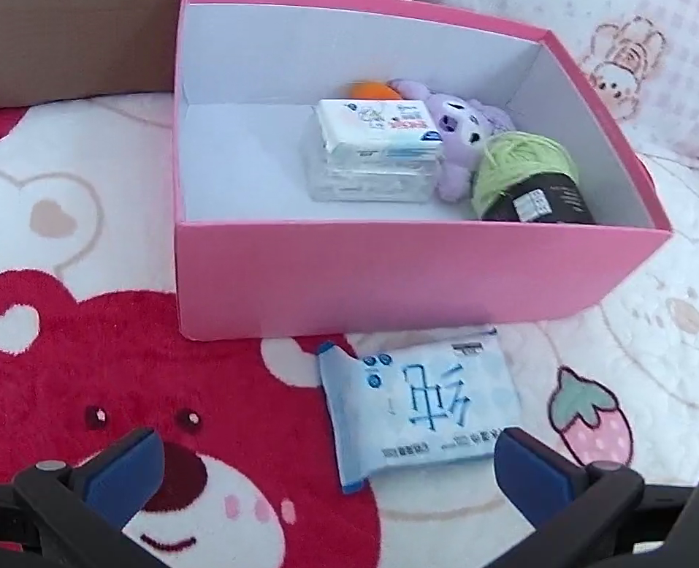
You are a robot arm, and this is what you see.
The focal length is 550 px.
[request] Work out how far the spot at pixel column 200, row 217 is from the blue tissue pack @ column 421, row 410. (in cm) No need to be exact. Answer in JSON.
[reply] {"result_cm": 18}
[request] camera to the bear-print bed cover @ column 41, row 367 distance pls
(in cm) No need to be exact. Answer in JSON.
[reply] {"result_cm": 27}
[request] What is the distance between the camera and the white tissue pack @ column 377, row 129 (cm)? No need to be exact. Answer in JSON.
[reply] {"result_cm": 35}
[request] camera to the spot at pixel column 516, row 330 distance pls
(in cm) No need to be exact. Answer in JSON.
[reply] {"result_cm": 36}
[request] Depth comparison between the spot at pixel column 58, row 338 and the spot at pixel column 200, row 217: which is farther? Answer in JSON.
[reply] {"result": "spot at pixel column 200, row 217"}
